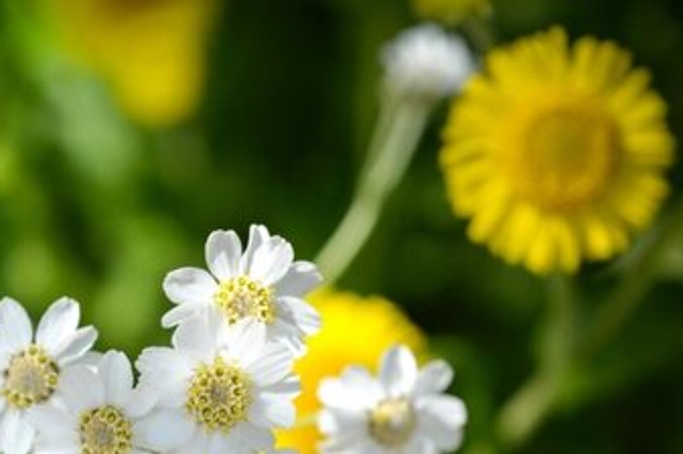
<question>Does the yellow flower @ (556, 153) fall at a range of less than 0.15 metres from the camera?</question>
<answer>no</answer>
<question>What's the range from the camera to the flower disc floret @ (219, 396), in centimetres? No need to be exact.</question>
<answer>It's about 20 centimetres away.</answer>
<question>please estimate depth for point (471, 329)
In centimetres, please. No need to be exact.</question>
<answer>Its depth is about 35 centimetres.</answer>
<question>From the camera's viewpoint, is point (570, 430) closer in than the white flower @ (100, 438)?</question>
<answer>no</answer>
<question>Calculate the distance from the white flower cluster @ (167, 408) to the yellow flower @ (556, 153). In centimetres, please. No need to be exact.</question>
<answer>I get 8 centimetres.</answer>
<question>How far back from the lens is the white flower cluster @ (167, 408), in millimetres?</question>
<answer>About 206 millimetres from the camera.</answer>
